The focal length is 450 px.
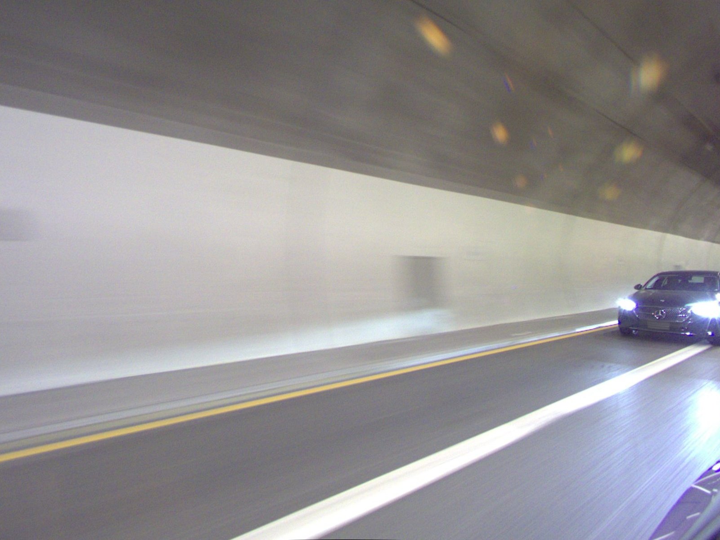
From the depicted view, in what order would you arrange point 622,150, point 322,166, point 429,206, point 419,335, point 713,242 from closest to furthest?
point 322,166
point 419,335
point 429,206
point 622,150
point 713,242

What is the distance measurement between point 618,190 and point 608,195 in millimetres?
541

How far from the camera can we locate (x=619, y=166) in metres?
14.3

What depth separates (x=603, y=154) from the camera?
13.2 m

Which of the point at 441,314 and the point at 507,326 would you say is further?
the point at 507,326

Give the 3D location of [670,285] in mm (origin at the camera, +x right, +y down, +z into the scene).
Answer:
(7793, 378, 11446)

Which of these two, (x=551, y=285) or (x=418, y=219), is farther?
(x=551, y=285)

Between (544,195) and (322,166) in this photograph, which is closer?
(322,166)

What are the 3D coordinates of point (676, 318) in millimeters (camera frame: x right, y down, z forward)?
(6388, 944, 9221)

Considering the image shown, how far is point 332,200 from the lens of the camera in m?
7.78

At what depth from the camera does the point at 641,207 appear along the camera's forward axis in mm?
17436

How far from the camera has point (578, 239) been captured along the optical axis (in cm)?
1463

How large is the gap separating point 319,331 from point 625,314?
7059 mm

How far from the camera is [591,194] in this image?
1422 centimetres

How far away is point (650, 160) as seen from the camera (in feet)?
50.3

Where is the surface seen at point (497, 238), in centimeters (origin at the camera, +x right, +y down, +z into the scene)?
(351, -77, 1147)

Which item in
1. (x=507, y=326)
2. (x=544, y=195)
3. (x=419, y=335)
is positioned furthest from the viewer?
(x=544, y=195)

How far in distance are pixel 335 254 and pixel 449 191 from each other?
3389 millimetres

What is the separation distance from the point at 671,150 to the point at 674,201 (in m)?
4.75

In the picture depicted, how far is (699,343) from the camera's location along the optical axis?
9093 mm

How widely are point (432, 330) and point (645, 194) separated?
1267 centimetres

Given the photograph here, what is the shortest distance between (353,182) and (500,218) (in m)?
5.04

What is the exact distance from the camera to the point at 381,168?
27.3 ft
